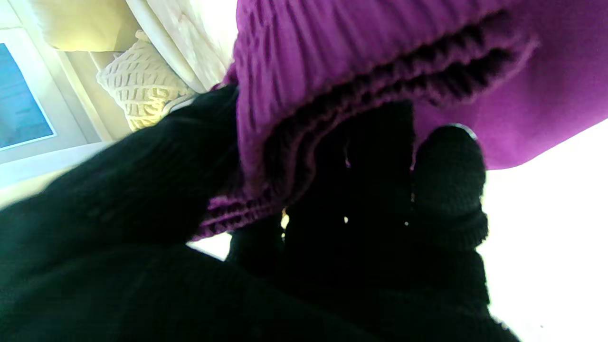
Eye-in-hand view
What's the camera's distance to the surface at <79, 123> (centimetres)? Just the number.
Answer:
53.5
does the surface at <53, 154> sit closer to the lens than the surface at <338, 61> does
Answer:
no
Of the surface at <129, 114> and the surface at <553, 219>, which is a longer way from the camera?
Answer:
surface at <129, 114>
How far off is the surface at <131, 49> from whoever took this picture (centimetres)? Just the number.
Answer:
66.0
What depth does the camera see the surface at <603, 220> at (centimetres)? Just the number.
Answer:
11.5
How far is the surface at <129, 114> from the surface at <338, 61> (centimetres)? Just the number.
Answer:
68.3
